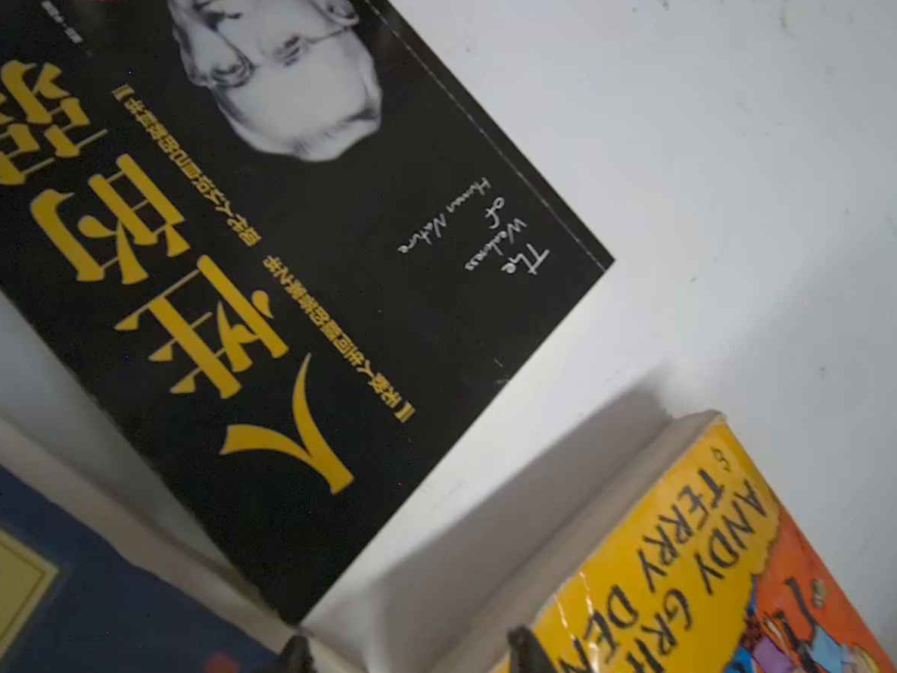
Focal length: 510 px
<question>If the gripper is at the image centre, which way, left or right, must it move in the image to get away from the cover located at (204, 155)?</question>
<answer>Right.</answer>
<question>Should the camera pan left to bring the cover located at (204, 155) to the centre of the shot?</question>
<answer>Yes.</answer>
